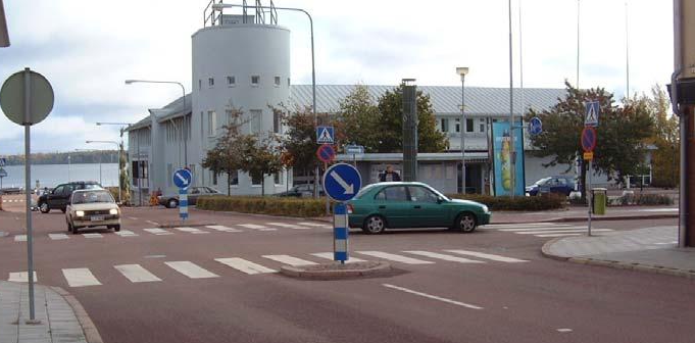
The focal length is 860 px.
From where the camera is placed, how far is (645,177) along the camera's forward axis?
68.4 metres

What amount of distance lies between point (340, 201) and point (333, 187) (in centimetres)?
44

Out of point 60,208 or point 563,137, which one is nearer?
point 563,137

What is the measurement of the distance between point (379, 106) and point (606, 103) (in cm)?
2292

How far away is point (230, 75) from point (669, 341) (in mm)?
51161

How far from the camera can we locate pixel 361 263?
15.7 meters

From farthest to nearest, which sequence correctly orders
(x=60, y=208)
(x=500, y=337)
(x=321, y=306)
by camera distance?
(x=60, y=208), (x=321, y=306), (x=500, y=337)

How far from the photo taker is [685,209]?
1821cm

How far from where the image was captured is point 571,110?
45079 millimetres

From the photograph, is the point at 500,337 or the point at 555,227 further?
the point at 555,227

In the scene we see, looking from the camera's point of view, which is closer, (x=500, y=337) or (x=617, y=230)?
(x=500, y=337)

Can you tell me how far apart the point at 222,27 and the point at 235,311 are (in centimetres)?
4844

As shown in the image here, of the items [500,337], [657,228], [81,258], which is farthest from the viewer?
[657,228]

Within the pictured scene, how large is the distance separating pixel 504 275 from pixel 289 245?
26.1 feet

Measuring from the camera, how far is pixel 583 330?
9.41 meters

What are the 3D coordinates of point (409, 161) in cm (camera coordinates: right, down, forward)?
(271, -42, 3761)

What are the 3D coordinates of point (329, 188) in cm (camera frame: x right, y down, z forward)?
(-32, 29, 1494)

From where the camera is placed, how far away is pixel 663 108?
227 ft

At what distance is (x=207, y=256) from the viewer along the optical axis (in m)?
19.1

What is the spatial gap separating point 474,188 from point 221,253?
1326 inches

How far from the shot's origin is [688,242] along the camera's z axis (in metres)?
18.3

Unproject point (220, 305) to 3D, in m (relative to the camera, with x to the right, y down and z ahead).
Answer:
(-1.71, 1.82, 11.66)

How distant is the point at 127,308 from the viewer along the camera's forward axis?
11622mm
